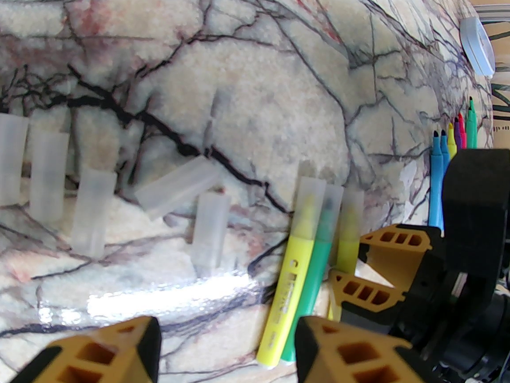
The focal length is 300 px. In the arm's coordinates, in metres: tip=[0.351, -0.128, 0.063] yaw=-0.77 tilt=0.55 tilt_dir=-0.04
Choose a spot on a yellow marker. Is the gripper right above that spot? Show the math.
Yellow marker: at (311, 189)
Where the gripper would land: (166, 263)
Error right in the image ≈ 0.082 m
Error up in the image ≈ 0.033 m
Image right, in the arm's axes = (cos(yaw), sin(yaw)) = (cos(-0.77), sin(-0.77)) = (0.718, -0.696)
Image up, in the arm's axes = (-sin(yaw), cos(yaw)) = (0.696, 0.718)
Move = error right · image right + error up · image up = 0.082 · (0.718, -0.696) + 0.033 · (0.696, 0.718) = (0.082, -0.033) m
New position = tip + move = (0.351, -0.128) + (0.082, -0.033) = (0.433, -0.161) m
Distance to move = √(0.082² + (-0.033)²) = 0.088 m
Lined up (within 0.02 m)? 0.088 ≥ 0.02, so no
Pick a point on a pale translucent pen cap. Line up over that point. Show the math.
Pale translucent pen cap: at (210, 227)
Where the gripper would land: (166, 263)
Error right in the image ≈ 0.023 m
Error up in the image ≈ 0.017 m
Image right, in the arm's axes = (cos(yaw), sin(yaw)) = (cos(-0.77), sin(-0.77)) = (0.718, -0.696)
Image up, in the arm's axes = (-sin(yaw), cos(yaw)) = (0.696, 0.718)
Move = error right · image right + error up · image up = 0.023 · (0.718, -0.696) + 0.017 · (0.696, 0.718) = (0.028, -0.004) m
New position = tip + move = (0.351, -0.128) + (0.028, -0.004) = (0.379, -0.132) m
Distance to move = √(0.028² + (-0.004)²) = 0.028 m
Already lined up (within 0.02 m)? 0.028 ≥ 0.02, so no
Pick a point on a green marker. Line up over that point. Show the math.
Green marker: at (332, 197)
Where the gripper would land: (166, 263)
Error right in the image ≈ 0.102 m
Error up in the image ≈ 0.027 m
Image right, in the arm's axes = (cos(yaw), sin(yaw)) = (cos(-0.77), sin(-0.77)) = (0.718, -0.696)
Image up, in the arm's axes = (-sin(yaw), cos(yaw)) = (0.696, 0.718)
Move = error right · image right + error up · image up = 0.102 · (0.718, -0.696) + 0.027 · (0.696, 0.718) = (0.092, -0.052) m
New position = tip + move = (0.351, -0.128) + (0.092, -0.052) = (0.443, -0.180) m
Distance to move = √(0.092² + (-0.052)²) = 0.106 m
Already lined up (within 0.02 m)? 0.106 ≥ 0.02, so no
